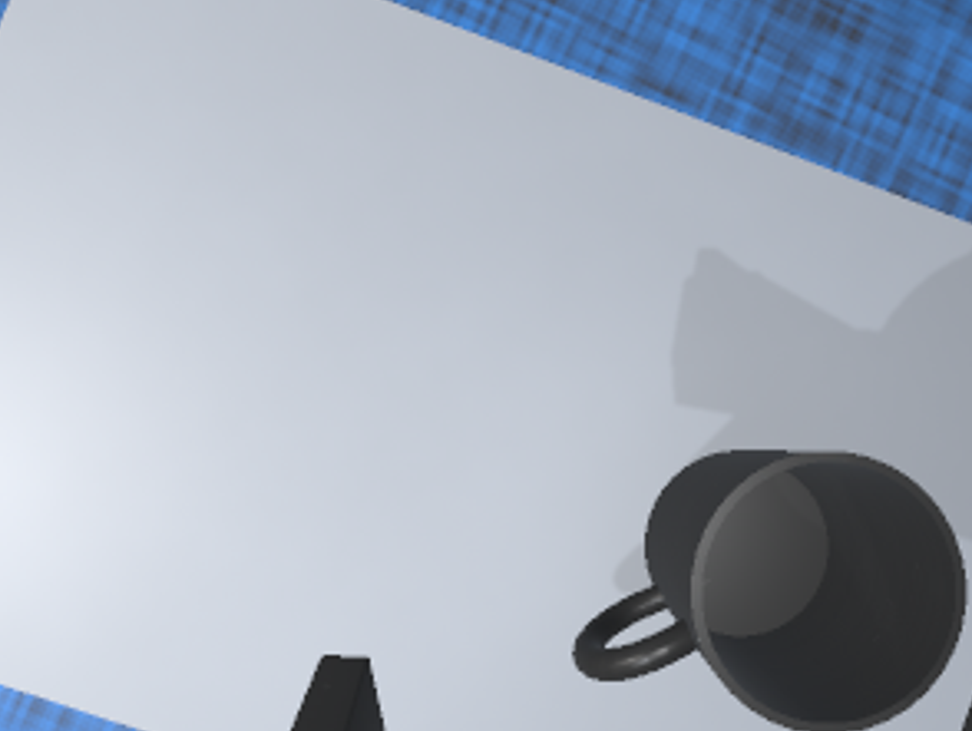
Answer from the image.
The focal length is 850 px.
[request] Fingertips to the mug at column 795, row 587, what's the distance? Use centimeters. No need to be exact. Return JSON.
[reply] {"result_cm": 24}
